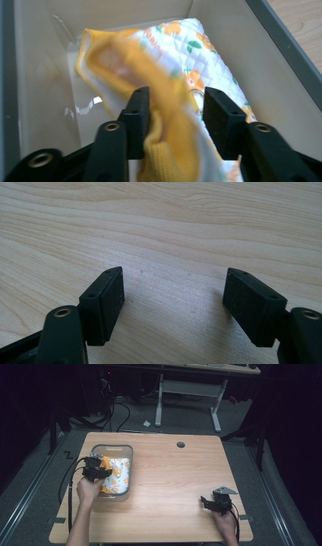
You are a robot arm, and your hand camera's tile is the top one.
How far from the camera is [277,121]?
0.15m

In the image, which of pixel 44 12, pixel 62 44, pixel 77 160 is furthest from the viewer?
pixel 62 44

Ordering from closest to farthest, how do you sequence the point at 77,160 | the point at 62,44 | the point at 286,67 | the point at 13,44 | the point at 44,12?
the point at 77,160 < the point at 13,44 < the point at 286,67 < the point at 44,12 < the point at 62,44

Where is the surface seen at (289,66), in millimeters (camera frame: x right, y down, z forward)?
(101, -20, 128)

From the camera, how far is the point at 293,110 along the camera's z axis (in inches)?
5.25

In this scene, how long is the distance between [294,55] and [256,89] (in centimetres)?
4.8

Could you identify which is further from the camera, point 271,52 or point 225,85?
point 225,85

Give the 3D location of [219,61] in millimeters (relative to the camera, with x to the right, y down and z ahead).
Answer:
(58, -30, 165)

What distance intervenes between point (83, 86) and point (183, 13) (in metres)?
0.16

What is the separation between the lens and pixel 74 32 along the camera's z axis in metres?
0.19

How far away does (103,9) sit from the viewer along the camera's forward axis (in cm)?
18.6

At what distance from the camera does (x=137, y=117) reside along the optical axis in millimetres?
74

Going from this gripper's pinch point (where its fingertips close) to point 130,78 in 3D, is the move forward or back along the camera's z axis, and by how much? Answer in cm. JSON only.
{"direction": "forward", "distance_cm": 3.5}

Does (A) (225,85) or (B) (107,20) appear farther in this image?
(B) (107,20)

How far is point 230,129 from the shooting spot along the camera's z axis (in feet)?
0.24

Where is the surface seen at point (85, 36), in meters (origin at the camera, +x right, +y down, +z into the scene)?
(-0.083, -0.060, 0.179)

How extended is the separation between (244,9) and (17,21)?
7.38 inches

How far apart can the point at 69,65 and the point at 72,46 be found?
1.02 inches

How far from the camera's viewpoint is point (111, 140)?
6.0 cm

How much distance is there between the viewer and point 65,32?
0.19 metres

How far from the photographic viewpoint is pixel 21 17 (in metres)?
0.12

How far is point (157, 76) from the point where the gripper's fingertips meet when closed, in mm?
33

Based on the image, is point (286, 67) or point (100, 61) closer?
point (286, 67)

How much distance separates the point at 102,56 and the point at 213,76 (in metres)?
0.11

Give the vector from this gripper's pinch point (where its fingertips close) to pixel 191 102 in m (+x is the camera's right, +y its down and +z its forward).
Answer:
(0.014, 0.001, 0.014)

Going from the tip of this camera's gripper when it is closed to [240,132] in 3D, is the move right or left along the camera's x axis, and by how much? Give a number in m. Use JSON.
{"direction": "right", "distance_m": 0.026}

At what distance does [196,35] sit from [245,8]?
50 mm
